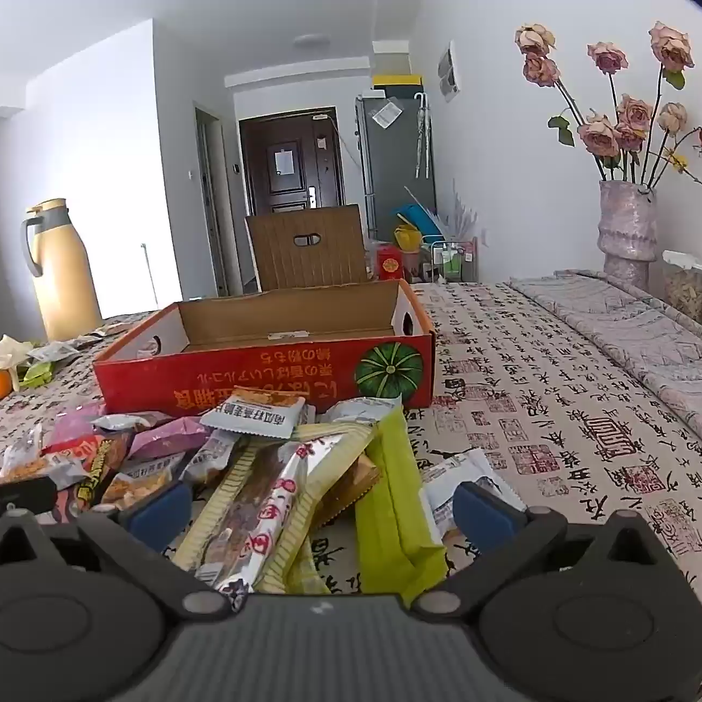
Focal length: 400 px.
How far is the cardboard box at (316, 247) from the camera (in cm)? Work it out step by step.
True span ≈ 37.7 cm
Endpoints: (253, 253), (363, 243)
Apparent span = √((363 - 253)² + (253 - 243)²) = 110 px
Distance from the camera = focal length · true span / apparent span = 400 · 37.7 / 110 = 137.1 cm
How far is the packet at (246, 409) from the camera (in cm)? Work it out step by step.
True span ≈ 5.8 cm
Endpoints: (217, 406), (299, 417)
Apparent span = √((299 - 217)² + (417 - 406)²) = 83 px
Distance from the camera = focal length · true span / apparent span = 400 · 5.8 / 83 = 28.0 cm
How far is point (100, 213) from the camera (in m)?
2.562
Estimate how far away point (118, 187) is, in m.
2.477
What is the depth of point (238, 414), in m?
0.274
